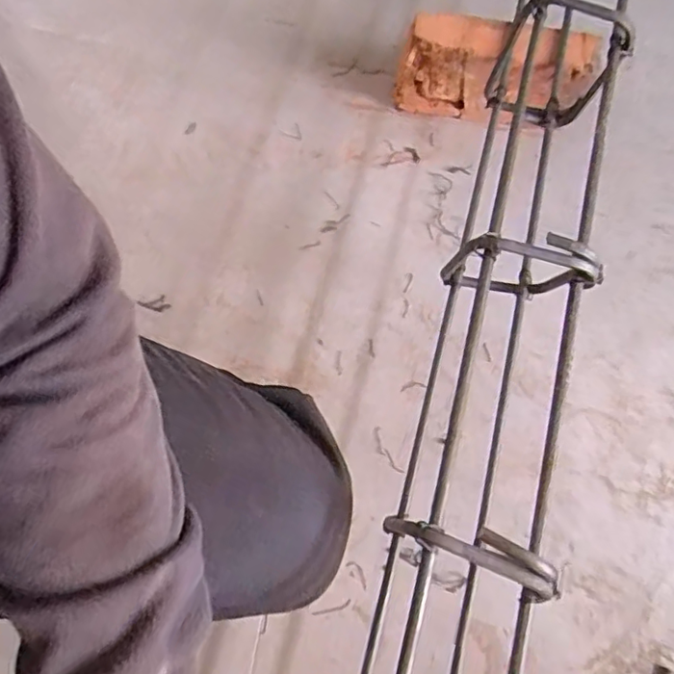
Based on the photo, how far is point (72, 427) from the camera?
23.1cm

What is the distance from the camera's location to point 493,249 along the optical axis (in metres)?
0.37

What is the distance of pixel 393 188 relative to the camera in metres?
0.62

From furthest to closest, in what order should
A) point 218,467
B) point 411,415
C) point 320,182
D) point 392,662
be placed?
1. point 320,182
2. point 411,415
3. point 392,662
4. point 218,467

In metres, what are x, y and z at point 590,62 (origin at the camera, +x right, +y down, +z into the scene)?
(0.255, -0.278, 0.577)

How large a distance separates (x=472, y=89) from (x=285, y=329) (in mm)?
318

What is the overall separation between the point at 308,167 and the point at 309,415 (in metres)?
0.32

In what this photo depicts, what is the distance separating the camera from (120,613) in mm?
234

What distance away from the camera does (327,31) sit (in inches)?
26.08

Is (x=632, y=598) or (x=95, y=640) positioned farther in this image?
(x=632, y=598)

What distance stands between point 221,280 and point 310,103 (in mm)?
232

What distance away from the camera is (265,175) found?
60.6cm

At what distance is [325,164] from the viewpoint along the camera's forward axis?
61.0 cm

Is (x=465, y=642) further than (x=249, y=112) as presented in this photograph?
No

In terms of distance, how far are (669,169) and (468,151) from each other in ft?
0.75

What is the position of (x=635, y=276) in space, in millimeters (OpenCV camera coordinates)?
(305, -63, 604)

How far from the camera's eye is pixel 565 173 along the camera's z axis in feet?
2.01

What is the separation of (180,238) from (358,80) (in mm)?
276

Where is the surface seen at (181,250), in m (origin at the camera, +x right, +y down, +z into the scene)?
(-0.156, -0.087, 0.569)

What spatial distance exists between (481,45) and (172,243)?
354 millimetres

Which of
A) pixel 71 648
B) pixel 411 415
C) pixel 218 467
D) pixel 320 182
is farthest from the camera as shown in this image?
pixel 320 182

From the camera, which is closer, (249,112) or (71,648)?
(71,648)

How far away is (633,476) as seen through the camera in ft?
1.81
